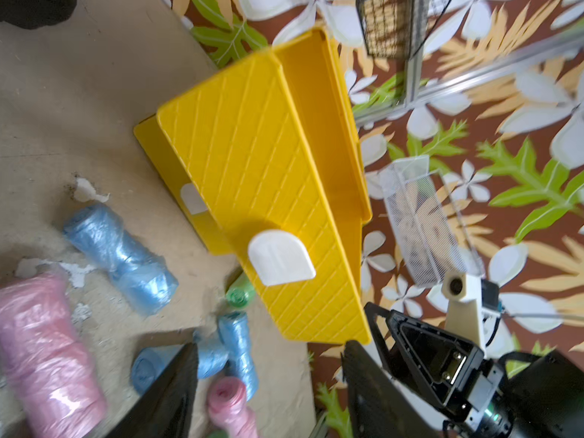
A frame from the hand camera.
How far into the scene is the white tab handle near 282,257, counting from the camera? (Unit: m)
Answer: ~0.142 metres.
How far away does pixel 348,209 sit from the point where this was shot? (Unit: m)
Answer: ~0.305 metres.
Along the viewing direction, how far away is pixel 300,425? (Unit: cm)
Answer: ~53.0 centimetres.
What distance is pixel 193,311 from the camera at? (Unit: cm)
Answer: ~30.9 centimetres.
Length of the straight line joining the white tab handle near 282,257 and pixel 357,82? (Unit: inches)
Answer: ~25.5 inches.
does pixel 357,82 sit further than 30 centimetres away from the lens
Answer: Yes.
